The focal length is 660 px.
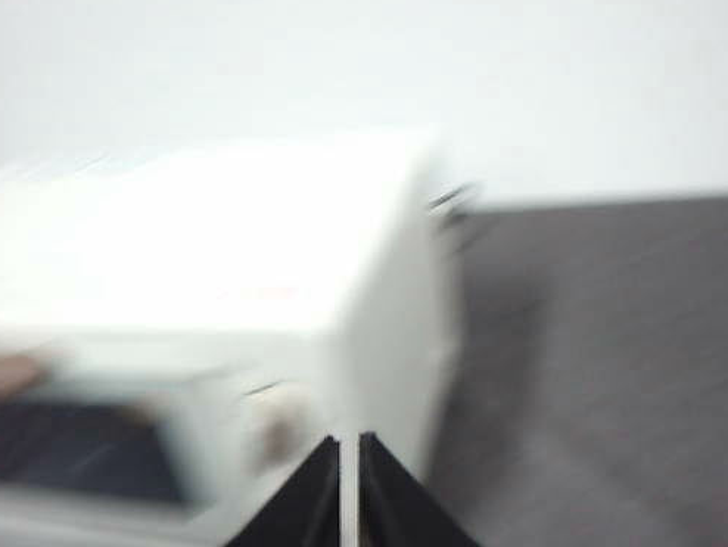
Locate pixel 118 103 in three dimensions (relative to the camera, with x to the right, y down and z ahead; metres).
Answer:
(-0.278, -0.192, 0.757)

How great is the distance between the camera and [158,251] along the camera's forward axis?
14.00 inches

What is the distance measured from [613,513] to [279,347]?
0.251 meters

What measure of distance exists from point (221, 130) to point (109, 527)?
47.3cm

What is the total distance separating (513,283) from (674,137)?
0.734 ft

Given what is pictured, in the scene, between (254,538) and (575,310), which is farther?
(575,310)

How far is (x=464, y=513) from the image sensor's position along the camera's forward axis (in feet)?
1.378

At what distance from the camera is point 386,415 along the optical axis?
34.8cm

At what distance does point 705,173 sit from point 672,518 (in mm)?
414

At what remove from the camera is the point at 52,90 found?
30.02 inches

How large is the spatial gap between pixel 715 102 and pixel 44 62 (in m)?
0.700

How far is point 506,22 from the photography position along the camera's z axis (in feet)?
2.133

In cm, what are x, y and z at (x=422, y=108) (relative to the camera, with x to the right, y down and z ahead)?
(6.1, -17.3, 70.7)

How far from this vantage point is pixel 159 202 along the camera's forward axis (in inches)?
16.14

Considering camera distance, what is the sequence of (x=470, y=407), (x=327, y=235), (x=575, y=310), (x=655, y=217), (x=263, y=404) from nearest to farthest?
(x=263, y=404), (x=327, y=235), (x=470, y=407), (x=575, y=310), (x=655, y=217)

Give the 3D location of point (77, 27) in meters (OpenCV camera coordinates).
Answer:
(-0.307, -0.264, 0.718)

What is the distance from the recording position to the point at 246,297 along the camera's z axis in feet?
0.984

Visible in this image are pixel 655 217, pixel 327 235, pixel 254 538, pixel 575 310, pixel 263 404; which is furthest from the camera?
pixel 655 217

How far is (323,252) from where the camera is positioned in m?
0.321

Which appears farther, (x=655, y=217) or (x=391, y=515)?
(x=655, y=217)

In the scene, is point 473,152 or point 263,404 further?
point 473,152

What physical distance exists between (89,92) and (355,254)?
570 mm

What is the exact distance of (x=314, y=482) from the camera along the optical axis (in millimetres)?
99
